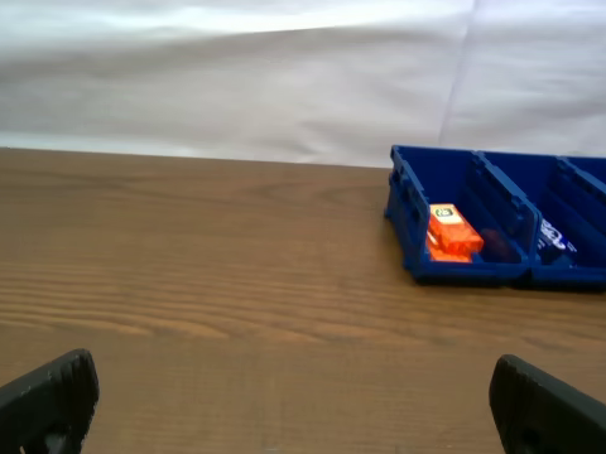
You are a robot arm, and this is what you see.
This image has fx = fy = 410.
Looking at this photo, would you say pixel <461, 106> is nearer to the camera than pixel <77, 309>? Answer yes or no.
no
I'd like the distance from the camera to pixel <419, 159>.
19.0 in
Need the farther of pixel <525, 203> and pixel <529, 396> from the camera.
pixel <525, 203>
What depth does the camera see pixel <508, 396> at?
3.4 in
